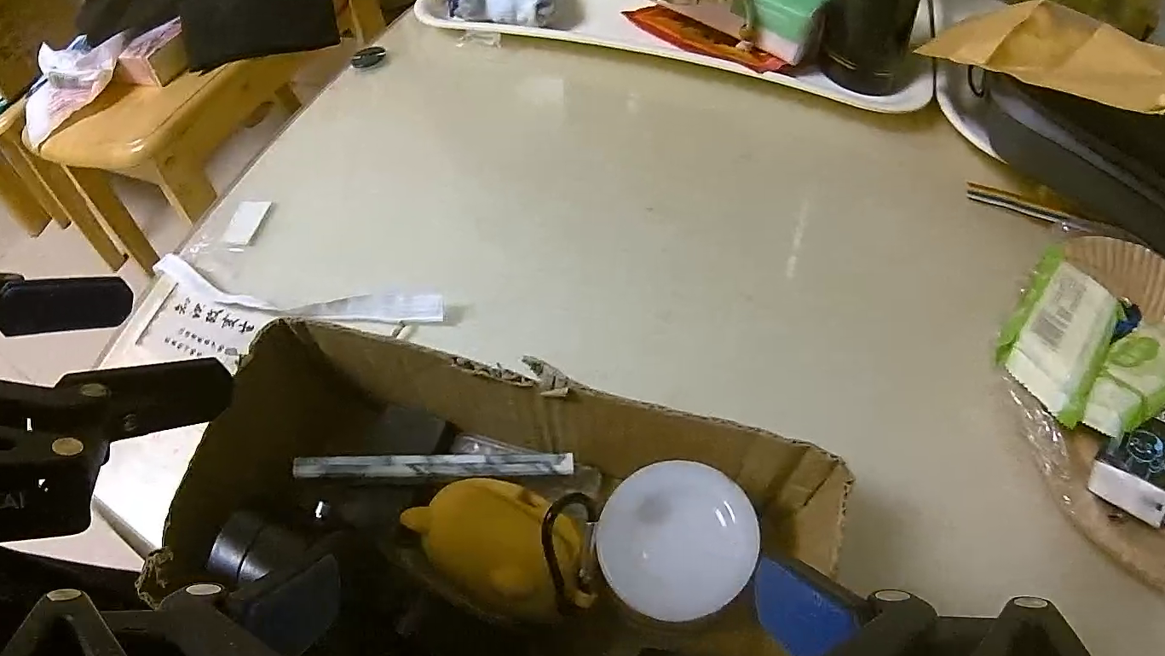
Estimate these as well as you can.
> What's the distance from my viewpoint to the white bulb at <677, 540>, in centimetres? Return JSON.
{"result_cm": 19.9}
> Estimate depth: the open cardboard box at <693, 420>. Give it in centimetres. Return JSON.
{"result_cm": 20.8}
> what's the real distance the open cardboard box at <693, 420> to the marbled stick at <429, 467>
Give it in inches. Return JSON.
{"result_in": 4.2}
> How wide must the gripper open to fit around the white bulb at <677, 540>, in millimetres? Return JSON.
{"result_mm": 53}
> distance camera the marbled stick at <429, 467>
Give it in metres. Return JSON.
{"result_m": 0.251}
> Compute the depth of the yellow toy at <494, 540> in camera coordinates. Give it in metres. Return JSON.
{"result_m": 0.207}
